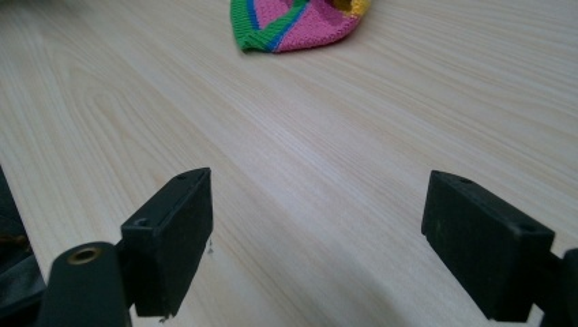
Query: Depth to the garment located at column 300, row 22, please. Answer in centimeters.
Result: It's 24.1 centimeters away.
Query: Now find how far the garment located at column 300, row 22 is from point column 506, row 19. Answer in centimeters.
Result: Looks like 16.7 centimeters.
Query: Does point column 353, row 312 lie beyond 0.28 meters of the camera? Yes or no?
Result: no
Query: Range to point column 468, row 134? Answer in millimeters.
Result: Roughly 172 millimeters from the viewpoint.
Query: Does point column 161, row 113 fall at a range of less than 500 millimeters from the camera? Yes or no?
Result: yes
